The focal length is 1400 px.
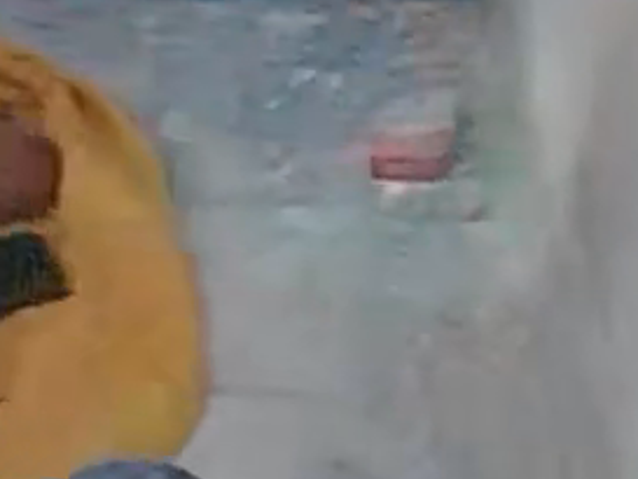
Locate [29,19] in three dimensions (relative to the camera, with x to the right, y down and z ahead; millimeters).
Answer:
(-263, -200, 1258)

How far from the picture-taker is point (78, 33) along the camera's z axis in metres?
1.245

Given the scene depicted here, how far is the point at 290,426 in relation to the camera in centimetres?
87.5

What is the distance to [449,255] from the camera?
98.9 cm

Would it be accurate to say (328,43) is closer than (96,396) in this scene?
No

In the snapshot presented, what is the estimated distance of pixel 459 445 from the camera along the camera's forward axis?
839 mm

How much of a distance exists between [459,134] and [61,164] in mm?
306

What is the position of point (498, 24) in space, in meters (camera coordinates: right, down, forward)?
(0.151, -0.181, 1.201)

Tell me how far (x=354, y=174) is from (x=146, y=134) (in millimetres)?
167

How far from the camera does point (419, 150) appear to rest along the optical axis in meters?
1.081

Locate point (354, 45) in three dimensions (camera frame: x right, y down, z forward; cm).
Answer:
(2.9, -16.5, 119.9)

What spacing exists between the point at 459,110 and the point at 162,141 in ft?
0.762

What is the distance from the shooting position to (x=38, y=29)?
125.2 centimetres

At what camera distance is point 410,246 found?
1.009 metres

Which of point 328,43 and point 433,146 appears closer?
point 433,146

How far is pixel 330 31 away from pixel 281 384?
415 millimetres

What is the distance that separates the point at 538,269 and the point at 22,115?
0.428 m

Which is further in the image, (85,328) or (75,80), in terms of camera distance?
(75,80)

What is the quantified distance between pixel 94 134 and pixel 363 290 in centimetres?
27.0

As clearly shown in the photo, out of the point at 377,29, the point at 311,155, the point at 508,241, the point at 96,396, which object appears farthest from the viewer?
the point at 377,29

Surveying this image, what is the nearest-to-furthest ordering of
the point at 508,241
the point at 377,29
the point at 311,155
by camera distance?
the point at 508,241
the point at 311,155
the point at 377,29

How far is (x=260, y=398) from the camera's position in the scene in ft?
2.944

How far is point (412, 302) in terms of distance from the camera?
0.949 m
